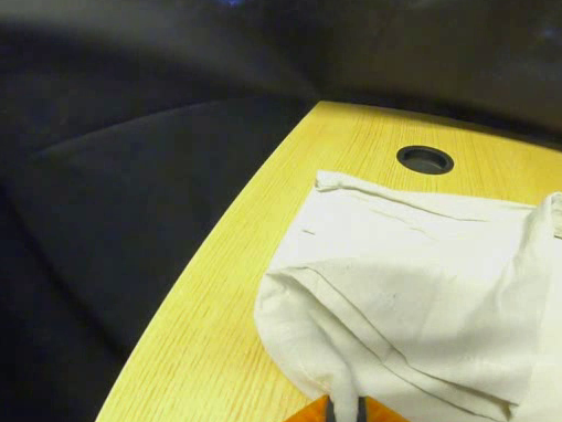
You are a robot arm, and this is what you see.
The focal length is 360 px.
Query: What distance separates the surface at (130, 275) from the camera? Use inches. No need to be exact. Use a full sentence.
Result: From where the picture was taken, the surface at (130, 275) is about 17 inches away.
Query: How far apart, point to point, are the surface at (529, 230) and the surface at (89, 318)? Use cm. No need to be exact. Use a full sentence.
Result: The 3D distance between the surface at (529, 230) and the surface at (89, 318) comes to 52 centimeters.
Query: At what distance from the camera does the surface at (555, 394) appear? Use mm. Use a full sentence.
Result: The z-distance from the camera to the surface at (555, 394) is 114 millimeters.
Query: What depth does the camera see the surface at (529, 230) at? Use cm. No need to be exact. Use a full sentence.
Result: Measured from the camera, the surface at (529, 230) is 20 centimeters away.
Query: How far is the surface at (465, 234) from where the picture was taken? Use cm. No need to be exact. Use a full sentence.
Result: The range from the camera to the surface at (465, 234) is 21 centimeters.
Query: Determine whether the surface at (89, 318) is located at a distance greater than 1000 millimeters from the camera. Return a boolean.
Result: false
